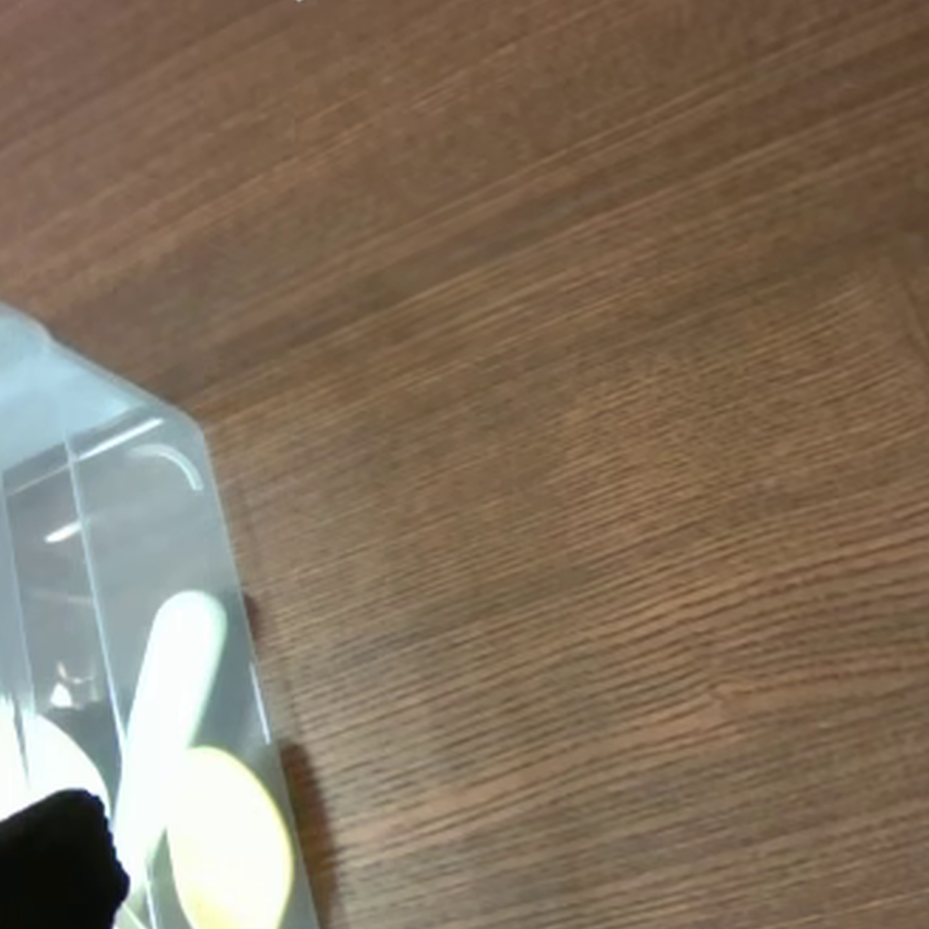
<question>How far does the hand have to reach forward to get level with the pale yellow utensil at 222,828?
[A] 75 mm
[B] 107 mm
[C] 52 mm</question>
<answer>B</answer>
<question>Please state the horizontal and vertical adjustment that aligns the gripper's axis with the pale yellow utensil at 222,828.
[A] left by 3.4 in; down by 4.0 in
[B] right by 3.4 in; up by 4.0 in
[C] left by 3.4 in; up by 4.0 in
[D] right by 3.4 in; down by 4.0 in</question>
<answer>A</answer>
